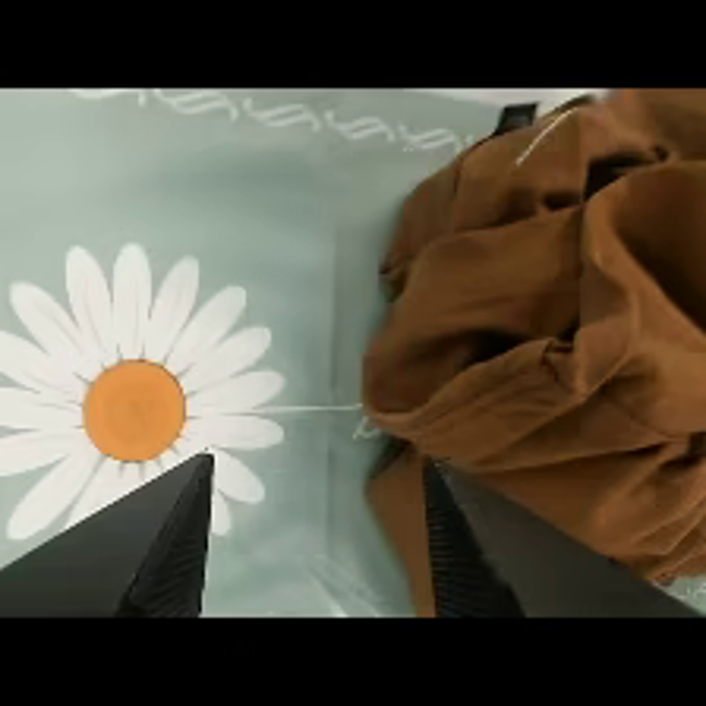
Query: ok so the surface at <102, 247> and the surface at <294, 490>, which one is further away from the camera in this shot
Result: The surface at <294, 490> is further.
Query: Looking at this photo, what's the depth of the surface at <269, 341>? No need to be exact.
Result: Its depth is about 301 mm.
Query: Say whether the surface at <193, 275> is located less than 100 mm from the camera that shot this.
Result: nope
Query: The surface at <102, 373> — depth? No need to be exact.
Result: Depth: 273 mm.
